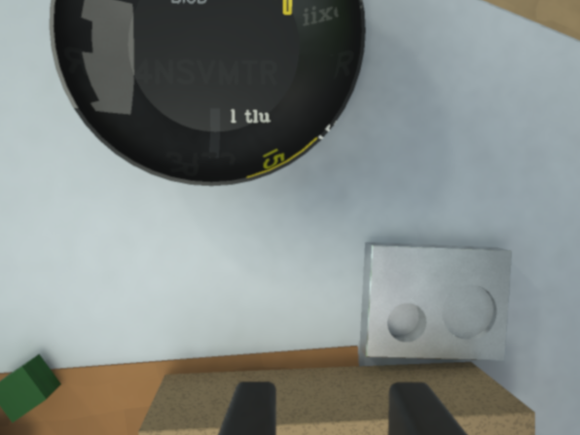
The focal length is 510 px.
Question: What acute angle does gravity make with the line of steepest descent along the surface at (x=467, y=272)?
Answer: 90°

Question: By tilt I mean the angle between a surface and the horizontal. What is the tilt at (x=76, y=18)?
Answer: 49°

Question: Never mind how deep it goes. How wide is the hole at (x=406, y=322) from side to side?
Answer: 2.0 cm

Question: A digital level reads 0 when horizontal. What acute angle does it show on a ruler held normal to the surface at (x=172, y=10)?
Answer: 90°

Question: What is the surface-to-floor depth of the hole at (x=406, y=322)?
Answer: 1.2 cm

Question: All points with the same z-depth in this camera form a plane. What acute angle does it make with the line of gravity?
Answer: 85°

